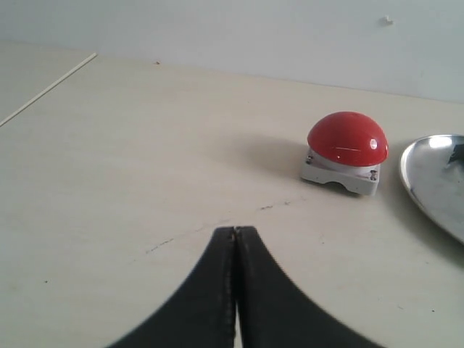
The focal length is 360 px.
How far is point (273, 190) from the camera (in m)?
0.41
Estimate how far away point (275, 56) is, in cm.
65.8
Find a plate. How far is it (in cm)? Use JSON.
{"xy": [431, 182], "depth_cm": 44.2}
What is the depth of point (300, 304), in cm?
7.2
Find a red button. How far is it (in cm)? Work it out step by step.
Location: (347, 140)
Edges: (307, 139), (384, 160)
Size in pixels = sqrt((384 - 307)**2 + (160 - 139)**2) = 80 px
Physical size ~ 8.8 cm
Depth = focal length * physical size / size in pixels = 360 * 8.8 / 80 = 39.6 cm
